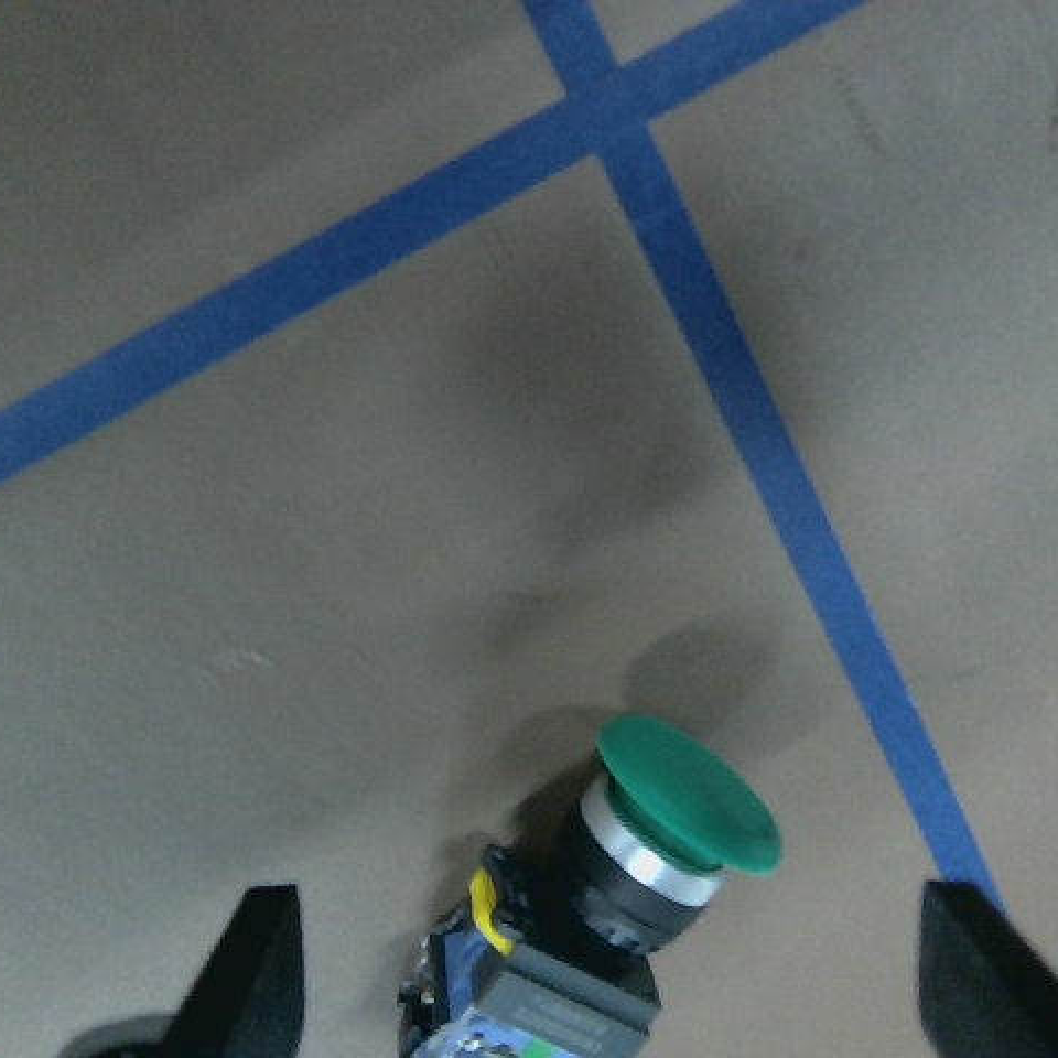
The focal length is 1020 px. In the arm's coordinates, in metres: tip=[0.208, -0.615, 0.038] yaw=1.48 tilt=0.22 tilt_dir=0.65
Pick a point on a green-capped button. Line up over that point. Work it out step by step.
Green-capped button: at (677, 794)
Where the gripper would land: (597, 844)
Offset right in the picture ≈ 0.012 m
Offset up in the picture ≈ 0.010 m
Picture right, in the arm's axes = (cos(yaw), sin(yaw)) = (cos(1.48), sin(1.48)) = (0.091, 0.996)
Picture up, in the arm's axes = (-sin(yaw), cos(yaw)) = (-0.996, 0.091)
Move = offset right × picture right + offset up × picture up = 0.012 × (0.091, 0.996) + 0.010 × (-0.996, 0.091) = (-0.009, 0.013) m
Goal = tip + move = (0.208, -0.615) + (-0.009, 0.013) = (0.199, -0.602) m
Length of the move = √((-0.009)² + 0.013²) = 0.016 m
Lined up before moving (within 0.02 m)? 0.016 < 0.02, so yes
